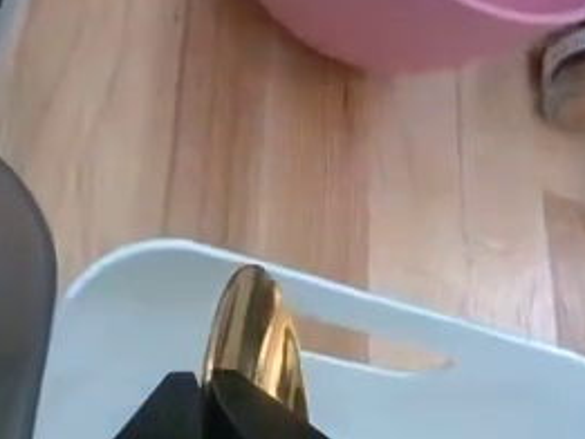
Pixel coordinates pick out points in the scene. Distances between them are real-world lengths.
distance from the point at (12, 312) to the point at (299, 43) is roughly 0.158 m
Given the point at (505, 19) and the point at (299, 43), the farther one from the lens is the point at (299, 43).
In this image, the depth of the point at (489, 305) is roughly 0.286 m.
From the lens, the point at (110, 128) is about 0.224 m away.
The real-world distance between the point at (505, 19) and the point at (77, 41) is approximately 0.127 m.
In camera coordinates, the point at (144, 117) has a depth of 0.233 m.
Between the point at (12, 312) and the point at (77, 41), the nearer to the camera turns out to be the point at (12, 312).
